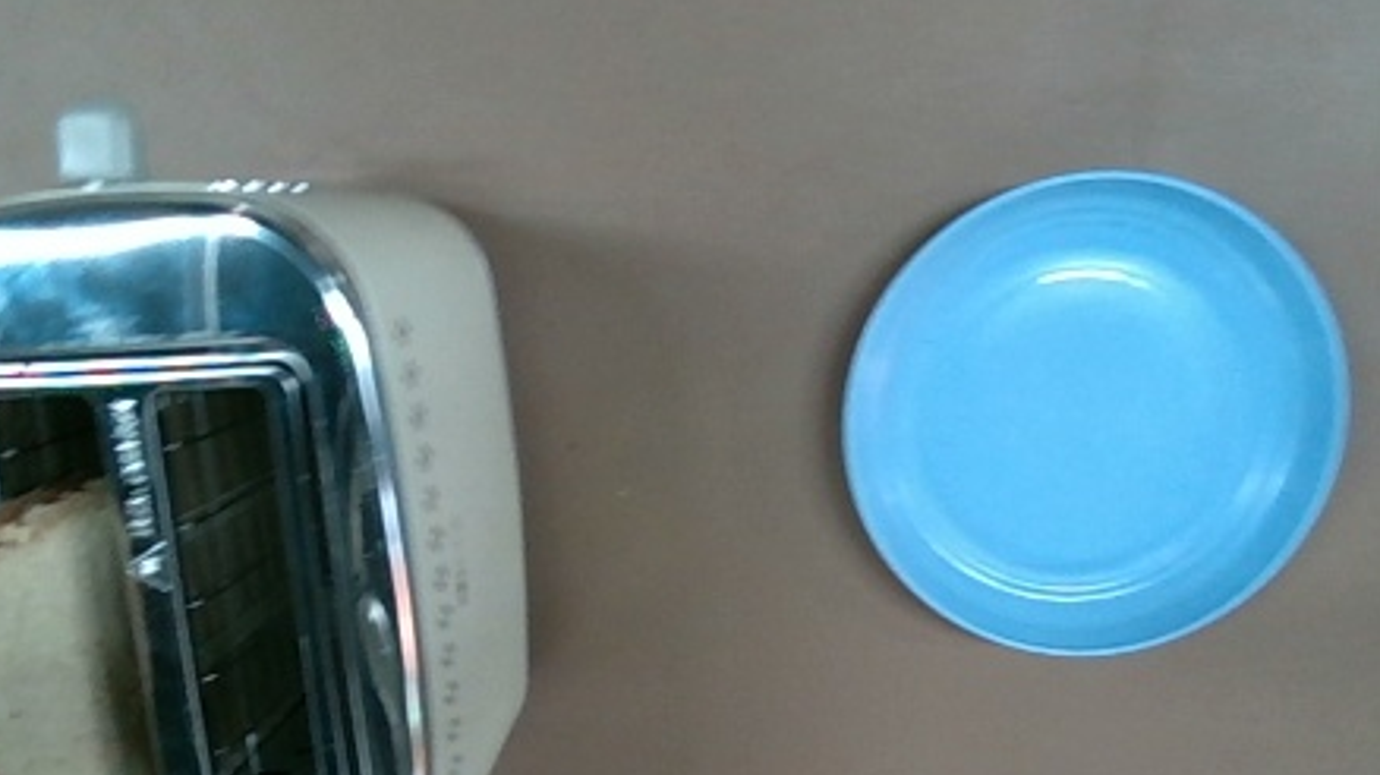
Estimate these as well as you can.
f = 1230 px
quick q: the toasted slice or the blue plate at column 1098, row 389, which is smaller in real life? the toasted slice
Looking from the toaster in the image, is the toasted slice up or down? down
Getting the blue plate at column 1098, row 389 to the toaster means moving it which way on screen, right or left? left
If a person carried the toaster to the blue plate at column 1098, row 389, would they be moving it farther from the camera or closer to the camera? farther
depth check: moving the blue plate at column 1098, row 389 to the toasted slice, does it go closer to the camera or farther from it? closer
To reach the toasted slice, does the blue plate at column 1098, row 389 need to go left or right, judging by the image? left
